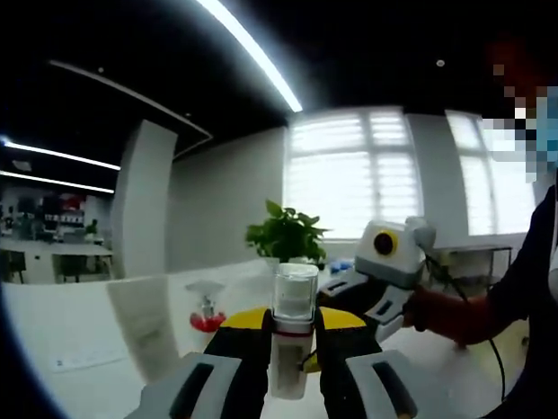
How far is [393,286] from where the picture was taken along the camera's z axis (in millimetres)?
159

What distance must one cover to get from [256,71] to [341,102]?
130.8 cm

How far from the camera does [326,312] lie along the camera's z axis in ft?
0.319

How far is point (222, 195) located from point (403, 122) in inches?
114.33

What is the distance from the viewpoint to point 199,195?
3195 mm

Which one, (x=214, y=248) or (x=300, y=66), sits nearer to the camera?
(x=300, y=66)

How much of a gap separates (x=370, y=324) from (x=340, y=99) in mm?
2988

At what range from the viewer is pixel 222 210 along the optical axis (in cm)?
291.9

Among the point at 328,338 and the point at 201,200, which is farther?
the point at 201,200

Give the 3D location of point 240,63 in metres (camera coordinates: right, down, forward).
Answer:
(-0.471, -1.694, 1.695)

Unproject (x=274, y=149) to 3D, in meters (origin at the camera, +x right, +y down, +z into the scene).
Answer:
(-0.071, -0.872, 2.691)

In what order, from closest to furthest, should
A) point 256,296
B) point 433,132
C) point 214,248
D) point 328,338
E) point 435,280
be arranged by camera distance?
point 328,338, point 256,296, point 435,280, point 433,132, point 214,248

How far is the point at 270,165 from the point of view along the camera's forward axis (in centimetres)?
267.2

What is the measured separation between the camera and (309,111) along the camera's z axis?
101.96 inches

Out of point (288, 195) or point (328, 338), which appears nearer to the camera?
point (328, 338)

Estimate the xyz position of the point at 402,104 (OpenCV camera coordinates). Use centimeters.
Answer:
(170.2, -153.0, 198.4)

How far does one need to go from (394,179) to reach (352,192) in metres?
0.570

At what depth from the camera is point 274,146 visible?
2.700 m

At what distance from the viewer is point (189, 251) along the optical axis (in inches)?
124.02

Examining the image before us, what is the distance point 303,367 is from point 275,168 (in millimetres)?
2629

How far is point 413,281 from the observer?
0.146 m

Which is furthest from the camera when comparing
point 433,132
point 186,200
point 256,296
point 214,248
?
point 186,200

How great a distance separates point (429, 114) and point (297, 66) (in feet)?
6.234
